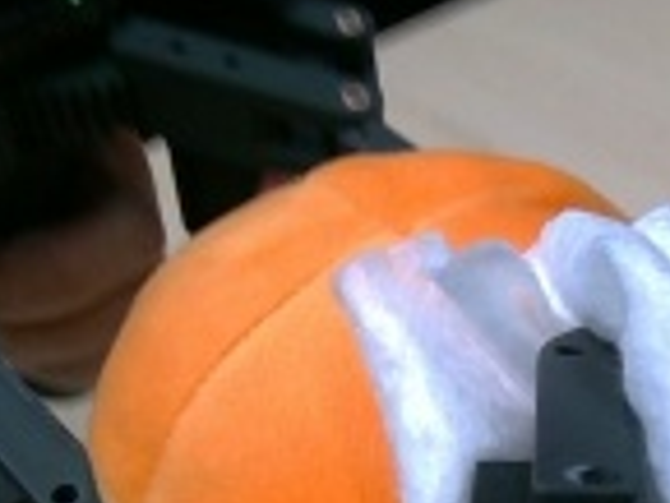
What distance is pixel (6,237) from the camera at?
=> 21.5cm.
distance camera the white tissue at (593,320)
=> 9.5cm.
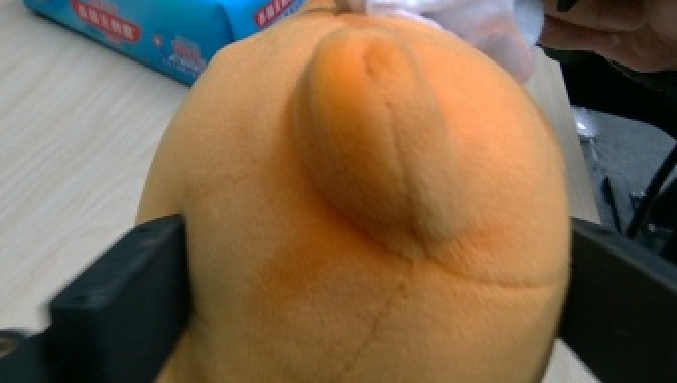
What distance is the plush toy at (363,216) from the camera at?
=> 6.5cm.
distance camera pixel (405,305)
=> 6.4cm.
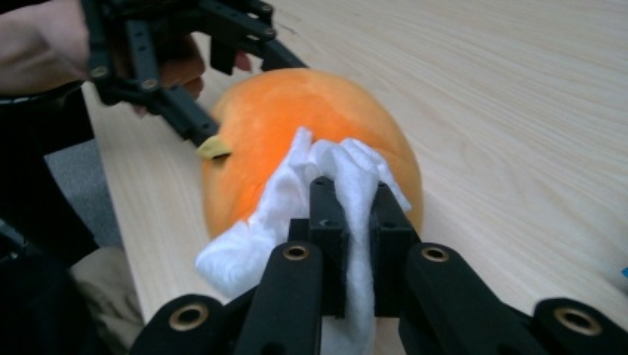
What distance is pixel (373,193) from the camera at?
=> 9.3cm.
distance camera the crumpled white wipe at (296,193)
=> 11.0cm.
